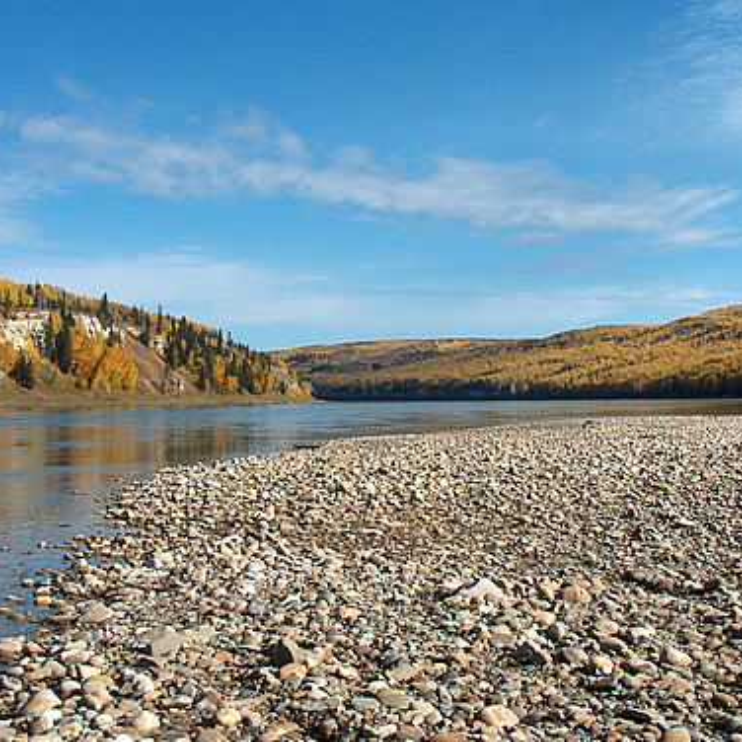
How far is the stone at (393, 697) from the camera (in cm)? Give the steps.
Edge pixels: (377, 694), (412, 703)
True span ≈ 34.0 cm
Span in pixels = √((412 − 377)² + (703 − 694)²) = 36 px
Focal length ≈ 770 px
Distance from the camera = focal length × true span / span in pixels = 770 × 34.0 / 36 = 727.2 cm
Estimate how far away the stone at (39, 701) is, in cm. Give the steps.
Edge pixels: (23, 713), (58, 696)
True span ≈ 36.2 cm
Span in pixels = √((58 − 23)² + (713 − 696)²) = 39 px
Distance from the camera = focal length × true span / span in pixels = 770 × 36.2 / 39 = 714.7 cm
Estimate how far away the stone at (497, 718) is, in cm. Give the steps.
Edge pixels: (479, 712), (519, 721)
True span ≈ 35.6 cm
Span in pixels = √((519 − 479)² + (721 − 712)²) = 41 px
Distance from the camera = focal length × true span / span in pixels = 770 × 35.6 / 41 = 668.6 cm
